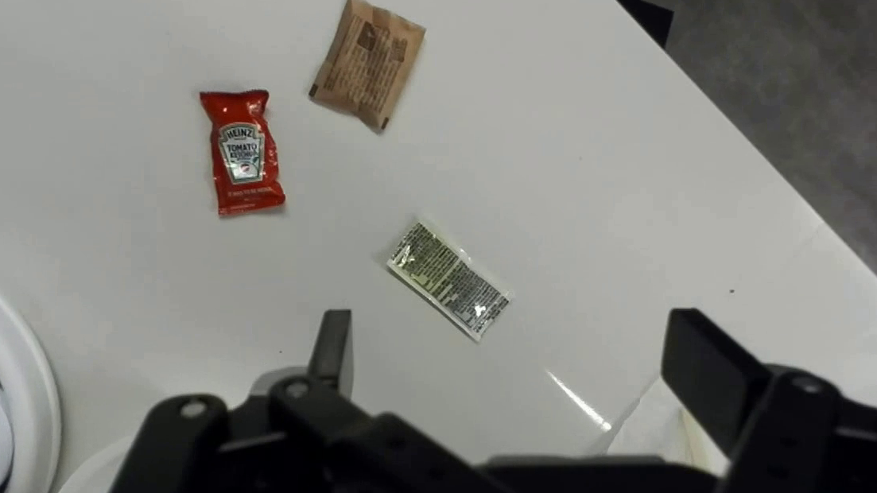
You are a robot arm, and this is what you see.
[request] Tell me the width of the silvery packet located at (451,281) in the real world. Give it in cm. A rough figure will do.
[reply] To grasp the silvery packet located at (451,281), the gripper must open about 4 cm.
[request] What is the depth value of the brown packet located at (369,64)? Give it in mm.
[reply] The distance from the camera to the brown packet located at (369,64) is 336 mm.
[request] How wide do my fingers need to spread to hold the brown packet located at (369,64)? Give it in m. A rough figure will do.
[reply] For the brown packet located at (369,64), the width is 0.05 m.
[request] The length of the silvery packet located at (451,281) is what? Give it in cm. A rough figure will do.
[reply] Judging from the image, the silvery packet located at (451,281) is about 8 cm long.
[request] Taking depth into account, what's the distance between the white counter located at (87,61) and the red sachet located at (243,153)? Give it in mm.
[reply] As the crow flies, the white counter located at (87,61) to the red sachet located at (243,153) is 99 mm.
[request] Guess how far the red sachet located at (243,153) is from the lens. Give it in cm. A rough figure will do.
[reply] The red sachet located at (243,153) has a depth from the camera of 33 cm.
